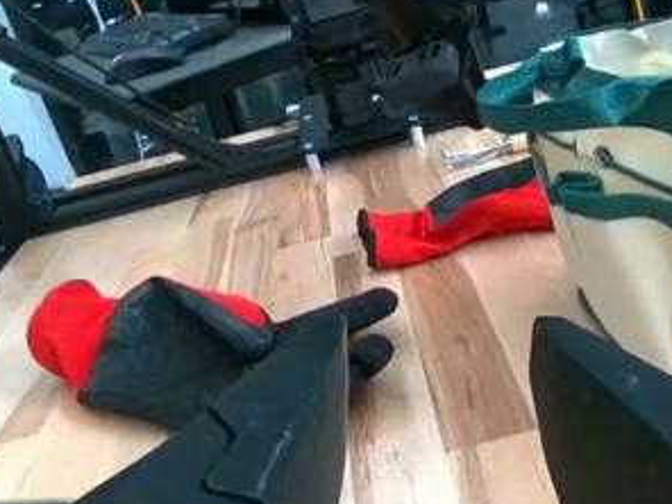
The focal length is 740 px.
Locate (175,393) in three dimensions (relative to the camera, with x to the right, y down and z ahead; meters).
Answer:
(-0.086, 0.076, 0.406)

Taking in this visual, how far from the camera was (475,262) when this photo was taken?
1.580 feet

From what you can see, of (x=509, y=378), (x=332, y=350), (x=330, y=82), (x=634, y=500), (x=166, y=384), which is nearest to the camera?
(x=634, y=500)

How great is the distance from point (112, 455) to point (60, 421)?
0.201ft

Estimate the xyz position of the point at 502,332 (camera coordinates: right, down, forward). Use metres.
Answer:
(0.093, 0.044, 0.405)

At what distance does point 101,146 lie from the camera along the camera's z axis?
107.68 inches

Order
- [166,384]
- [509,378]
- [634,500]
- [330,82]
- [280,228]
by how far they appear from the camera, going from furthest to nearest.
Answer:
[330,82] > [280,228] > [166,384] > [509,378] > [634,500]

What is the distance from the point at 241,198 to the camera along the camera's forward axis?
705 mm

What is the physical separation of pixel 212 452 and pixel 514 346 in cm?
34.3

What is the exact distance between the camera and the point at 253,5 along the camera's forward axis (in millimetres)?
1258

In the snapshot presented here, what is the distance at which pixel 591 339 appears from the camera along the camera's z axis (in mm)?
95

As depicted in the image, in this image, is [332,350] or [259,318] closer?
[332,350]

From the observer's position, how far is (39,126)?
255.4 centimetres

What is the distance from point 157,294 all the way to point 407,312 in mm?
153

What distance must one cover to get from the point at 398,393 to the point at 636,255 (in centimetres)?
15.5

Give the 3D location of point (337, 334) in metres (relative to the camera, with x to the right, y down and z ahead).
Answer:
(0.000, 0.011, 0.099)

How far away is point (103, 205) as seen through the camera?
2.475 ft

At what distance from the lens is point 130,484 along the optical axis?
62 mm

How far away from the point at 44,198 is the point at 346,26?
1.187 ft

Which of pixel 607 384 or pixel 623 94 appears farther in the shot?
pixel 623 94

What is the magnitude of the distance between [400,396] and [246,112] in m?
0.827

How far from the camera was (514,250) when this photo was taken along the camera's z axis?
0.480m

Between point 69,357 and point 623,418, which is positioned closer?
point 623,418
